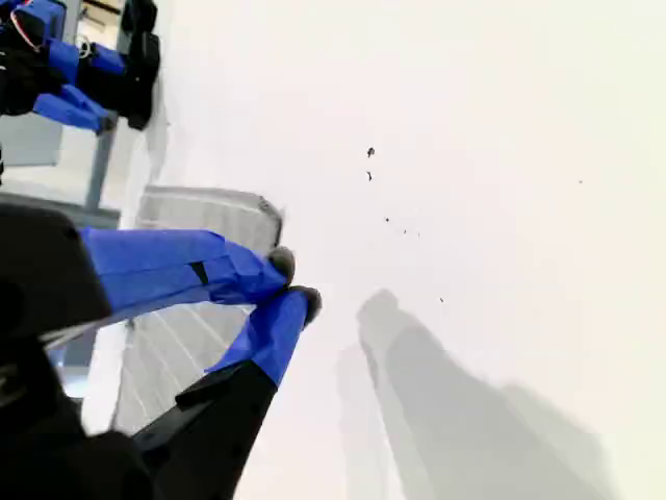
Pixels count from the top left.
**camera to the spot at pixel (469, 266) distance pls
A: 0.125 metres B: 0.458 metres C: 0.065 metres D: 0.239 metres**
A

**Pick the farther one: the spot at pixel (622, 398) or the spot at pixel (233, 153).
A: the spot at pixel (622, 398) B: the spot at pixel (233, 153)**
B

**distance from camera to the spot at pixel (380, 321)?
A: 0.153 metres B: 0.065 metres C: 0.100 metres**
A

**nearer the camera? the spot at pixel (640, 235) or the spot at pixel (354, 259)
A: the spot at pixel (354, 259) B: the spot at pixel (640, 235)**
B

